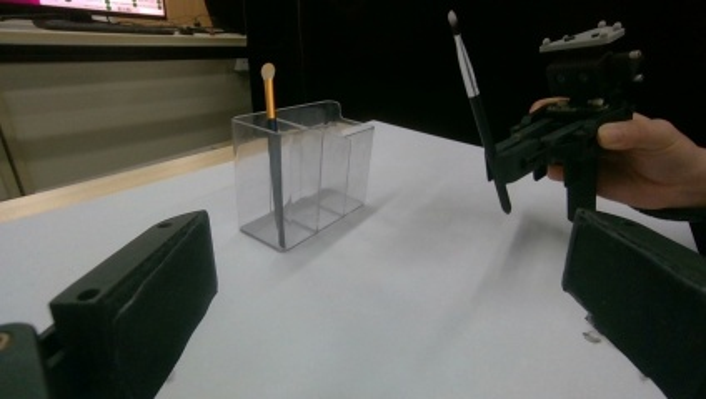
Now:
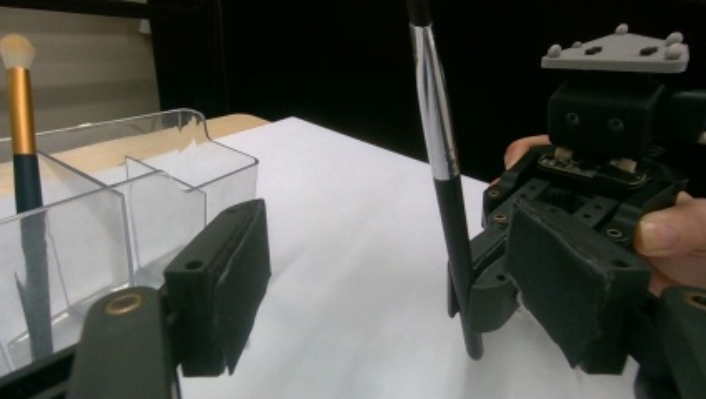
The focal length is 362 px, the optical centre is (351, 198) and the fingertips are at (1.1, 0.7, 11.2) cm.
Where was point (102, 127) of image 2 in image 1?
[293, 109]
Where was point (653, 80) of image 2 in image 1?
[603, 50]
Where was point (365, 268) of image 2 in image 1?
[438, 203]
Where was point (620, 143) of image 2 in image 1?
[588, 88]
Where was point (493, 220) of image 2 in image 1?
[511, 137]
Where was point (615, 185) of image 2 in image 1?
[588, 113]
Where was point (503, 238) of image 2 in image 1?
[517, 140]
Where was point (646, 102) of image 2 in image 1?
[596, 62]
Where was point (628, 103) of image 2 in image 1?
[586, 64]
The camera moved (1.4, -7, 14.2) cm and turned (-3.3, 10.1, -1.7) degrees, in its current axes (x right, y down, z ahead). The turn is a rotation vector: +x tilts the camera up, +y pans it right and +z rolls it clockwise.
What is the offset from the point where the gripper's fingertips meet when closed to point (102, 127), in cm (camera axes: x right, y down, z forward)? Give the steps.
Same point in image 1: (293, 109)
Lens distortion: small
Corrected for the turn = (293, 109) rotated by (3.3, -10.1, 1.7) degrees = (227, 79)
Shift in x = 227 − 102 = 125 px
Pixels from centre = 227 − 351 = -124 px
Depth = (focal length × move right − pixels from centre × move ahead) ÷ shift = (362 × 1.4 − (-124) × 14.2) ÷ 125 = (506.8 − (-1760.8)) ÷ 125 = 2267.6 ÷ 125 = 18.1 cm
Right of the camera ≈ -12.6 cm
Down from the camera ≈ -3.6 cm
Offset = (right, down, depth) − fingertips = (-12.6, -3.6, 18.1) − (1.1, 0.7, 11.2) = (-13.7, -4.3, 6.9) cm
Between the fingers? no
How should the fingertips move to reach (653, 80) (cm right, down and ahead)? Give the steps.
Same point in image 1: (603, 50)
Lens distortion: small
Corrected for the turn = (603, 50) rotated by (3.3, -10.1, 1.7) degrees = (526, 47)
Shift in x = 526 − 653 = -127 px
Pixels from centre = 526 − 351 = 175 px
Depth = (focal length × move right − pixels from centre × move ahead) ÷ shift = (362 × 1.4 − 175 × 14.2) ÷ (-127) = (506.8 − 2485) ÷ (-127) = -1978.2 ÷ (-127) = 15.6 cm
Right of the camera ≈ 13.2 cm
Down from the camera ≈ -5.1 cm
Offset = (right, down, depth) − fingertips = (13.2, -5.1, 15.6) − (1.1, 0.7, 11.2) = (12.1, -5.8, 4.4) cm
Between the fingers? no
